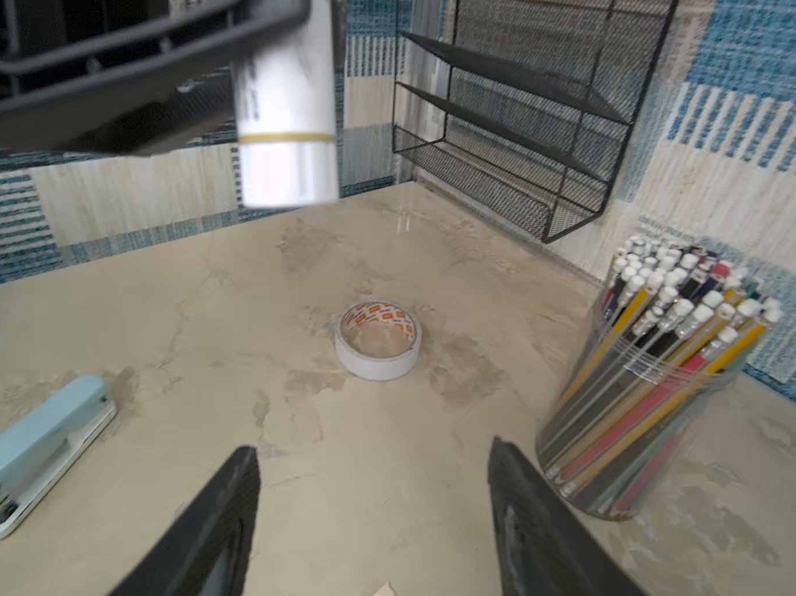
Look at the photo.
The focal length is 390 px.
**Question:** Which half of a non-mirrored copy of this photo contains the pale blue stapler, left or right?
**Answer:** Left

**Question:** A scanner reads this picture one horizontal line at a time, beginning with the bottom line. Which of the pale blue stapler or the tape roll does it reach first?
**Answer:** The pale blue stapler

**Question:** To get the pale blue stapler more centred, should the arm rotate the camera a bit right?
**Answer:** No

**Question:** Would a camera move just long enough to touch the pale blue stapler be too short to touch the tape roll?
**Answer:** Yes

**Question:** Switching sharp focus from the pale blue stapler to the tape roll, should the focus distance move nearer or farther?
**Answer:** Farther

